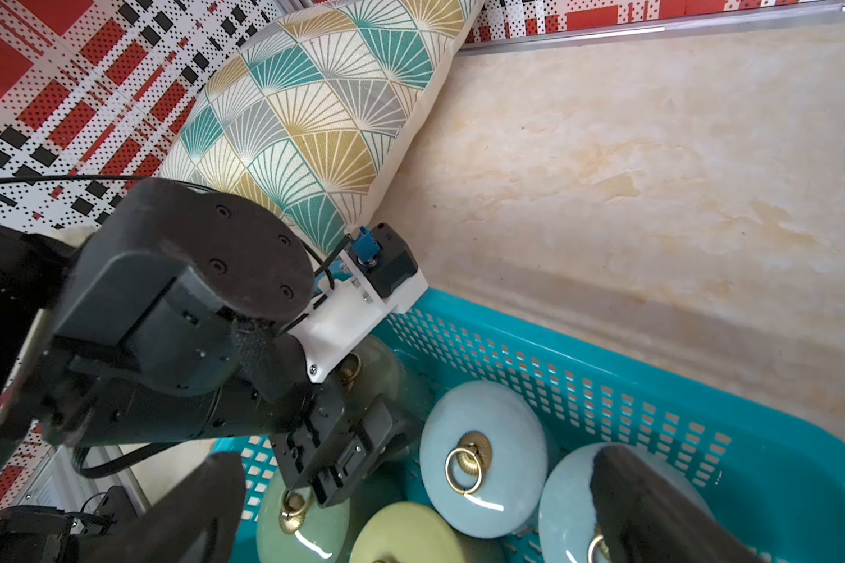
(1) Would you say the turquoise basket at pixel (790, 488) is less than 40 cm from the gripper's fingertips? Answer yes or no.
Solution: yes
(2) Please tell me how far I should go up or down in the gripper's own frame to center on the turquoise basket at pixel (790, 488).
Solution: down: 7.2 cm
